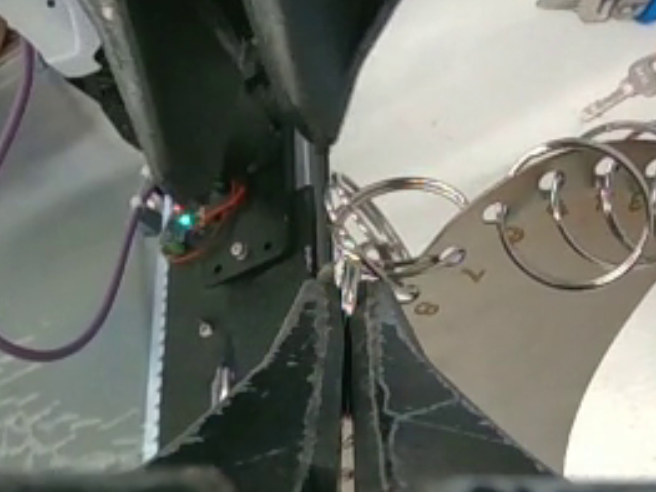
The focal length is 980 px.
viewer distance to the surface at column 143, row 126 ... 7.5 inches.
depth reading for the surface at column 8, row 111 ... 36.0 inches.
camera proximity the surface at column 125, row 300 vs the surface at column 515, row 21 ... The surface at column 515, row 21.
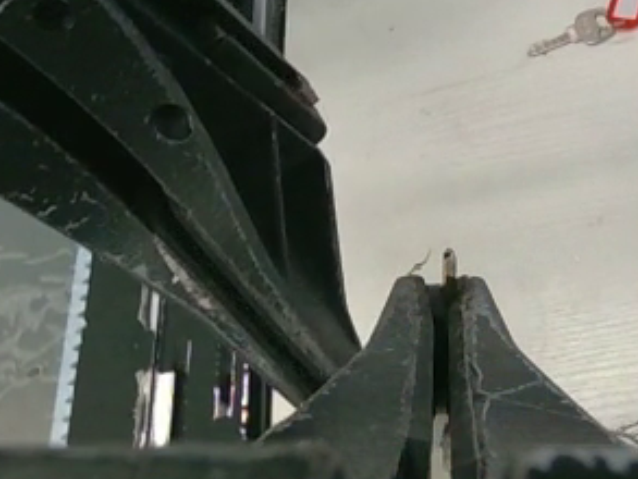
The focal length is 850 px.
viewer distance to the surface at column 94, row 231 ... 7.9 inches.
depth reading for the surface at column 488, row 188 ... 18.7 inches.
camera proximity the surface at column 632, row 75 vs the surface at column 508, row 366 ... The surface at column 508, row 366.
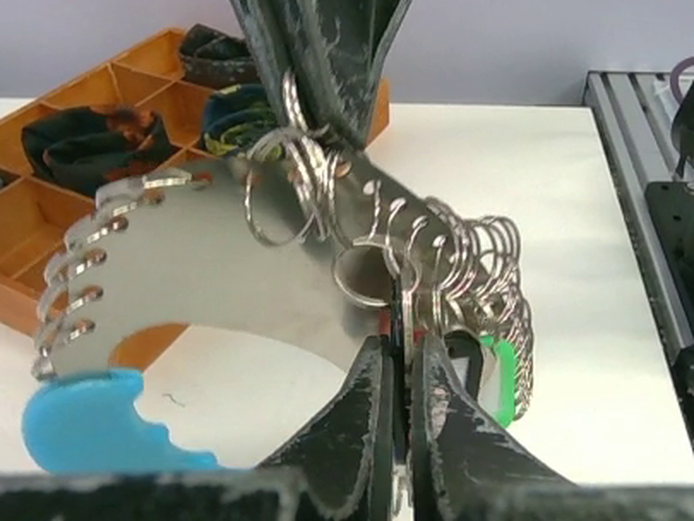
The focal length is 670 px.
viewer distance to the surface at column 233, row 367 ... 17.1 inches.
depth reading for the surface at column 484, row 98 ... 28.6 inches.
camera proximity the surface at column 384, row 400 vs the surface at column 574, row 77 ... The surface at column 384, row 400.
